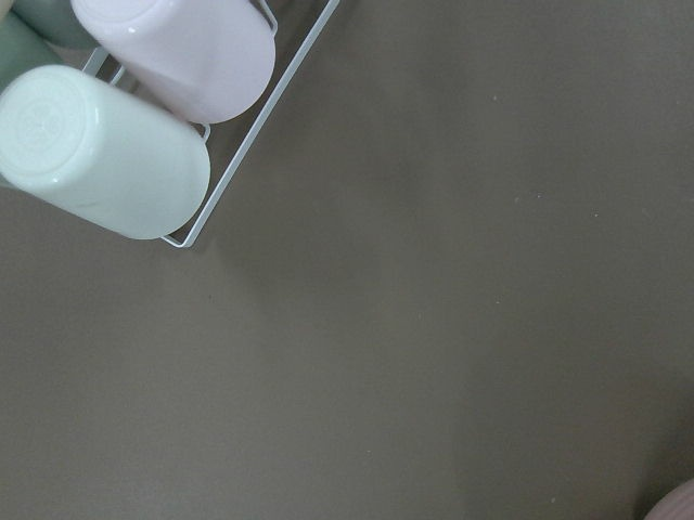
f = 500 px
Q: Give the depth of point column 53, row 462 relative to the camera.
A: 377 millimeters
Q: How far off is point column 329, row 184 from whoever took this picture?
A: 359 millimeters
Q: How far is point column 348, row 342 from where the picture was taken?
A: 361 millimeters
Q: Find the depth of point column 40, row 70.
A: 205 millimeters
